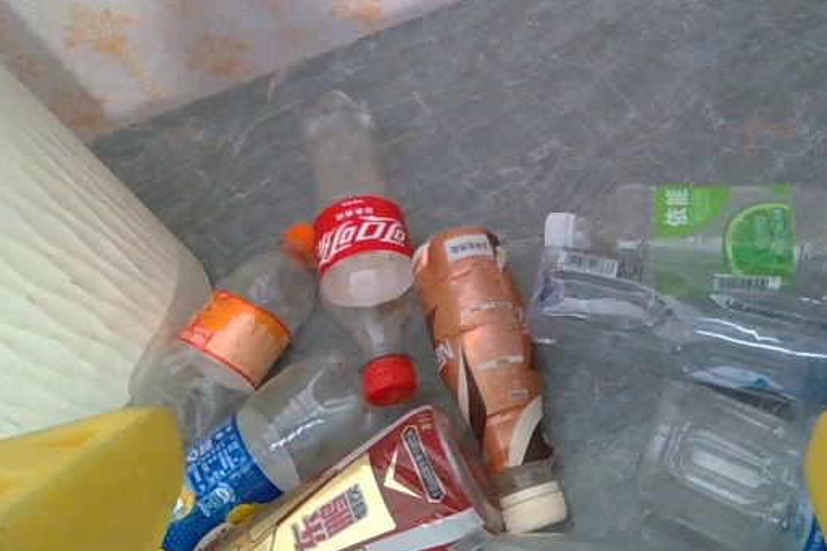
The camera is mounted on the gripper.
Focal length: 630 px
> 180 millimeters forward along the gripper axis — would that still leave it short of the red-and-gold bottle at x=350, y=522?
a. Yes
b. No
b
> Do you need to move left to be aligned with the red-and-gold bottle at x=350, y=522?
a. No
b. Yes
b
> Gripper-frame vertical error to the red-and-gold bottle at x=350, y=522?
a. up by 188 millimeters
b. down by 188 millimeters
b
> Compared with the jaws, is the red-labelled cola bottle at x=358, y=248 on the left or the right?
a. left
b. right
a
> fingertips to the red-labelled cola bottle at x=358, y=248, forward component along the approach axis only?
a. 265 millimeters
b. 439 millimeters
a
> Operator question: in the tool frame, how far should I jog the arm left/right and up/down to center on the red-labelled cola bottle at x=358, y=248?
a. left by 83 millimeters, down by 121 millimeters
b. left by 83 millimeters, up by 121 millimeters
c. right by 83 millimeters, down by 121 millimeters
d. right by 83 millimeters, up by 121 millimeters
a
